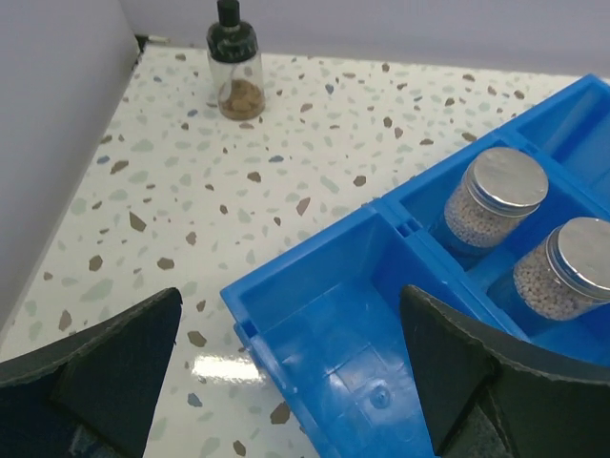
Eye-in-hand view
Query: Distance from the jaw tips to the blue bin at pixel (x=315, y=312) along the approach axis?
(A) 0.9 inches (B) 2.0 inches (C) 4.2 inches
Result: (C)
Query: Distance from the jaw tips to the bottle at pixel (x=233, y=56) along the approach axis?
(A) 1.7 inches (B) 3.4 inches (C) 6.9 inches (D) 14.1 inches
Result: (D)
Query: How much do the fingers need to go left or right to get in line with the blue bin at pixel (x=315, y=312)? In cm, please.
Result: right 1.3 centimeters
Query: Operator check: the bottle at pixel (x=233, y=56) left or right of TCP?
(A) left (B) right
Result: (A)
